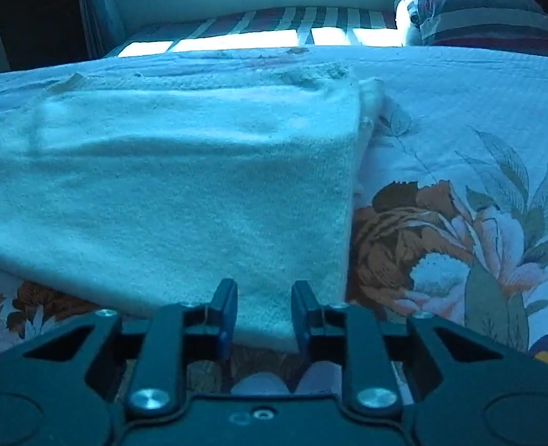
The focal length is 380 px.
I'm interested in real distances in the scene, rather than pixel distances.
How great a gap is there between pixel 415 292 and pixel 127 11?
7.215ft

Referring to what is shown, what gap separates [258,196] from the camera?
0.198m

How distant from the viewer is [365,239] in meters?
0.205

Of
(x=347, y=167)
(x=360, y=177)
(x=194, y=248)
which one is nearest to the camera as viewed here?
(x=194, y=248)

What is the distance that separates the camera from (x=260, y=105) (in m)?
0.270

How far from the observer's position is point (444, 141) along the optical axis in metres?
0.266

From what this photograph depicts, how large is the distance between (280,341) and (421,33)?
48.00 inches

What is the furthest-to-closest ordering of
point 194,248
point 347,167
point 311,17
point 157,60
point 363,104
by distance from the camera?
1. point 311,17
2. point 157,60
3. point 363,104
4. point 347,167
5. point 194,248

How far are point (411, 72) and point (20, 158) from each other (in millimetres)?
383

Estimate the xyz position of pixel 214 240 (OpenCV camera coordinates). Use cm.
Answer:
(-2.8, 0.8, 18.5)

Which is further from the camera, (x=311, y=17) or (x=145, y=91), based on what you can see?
(x=311, y=17)

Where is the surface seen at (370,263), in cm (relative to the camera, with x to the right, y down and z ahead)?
(4.9, 2.1, 19.3)

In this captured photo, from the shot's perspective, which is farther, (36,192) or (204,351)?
(36,192)

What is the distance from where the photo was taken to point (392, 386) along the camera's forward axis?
0.207ft

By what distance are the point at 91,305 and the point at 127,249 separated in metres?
0.035

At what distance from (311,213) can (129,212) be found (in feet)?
0.327

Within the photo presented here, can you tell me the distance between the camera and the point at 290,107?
269 millimetres

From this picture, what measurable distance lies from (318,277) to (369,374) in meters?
0.095

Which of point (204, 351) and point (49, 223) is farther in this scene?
point (49, 223)

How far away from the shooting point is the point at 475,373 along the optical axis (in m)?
0.063

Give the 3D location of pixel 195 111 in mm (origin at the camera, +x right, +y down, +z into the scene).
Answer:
(-58, -81, 273)

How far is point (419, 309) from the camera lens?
0.559ft

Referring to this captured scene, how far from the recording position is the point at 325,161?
211 mm
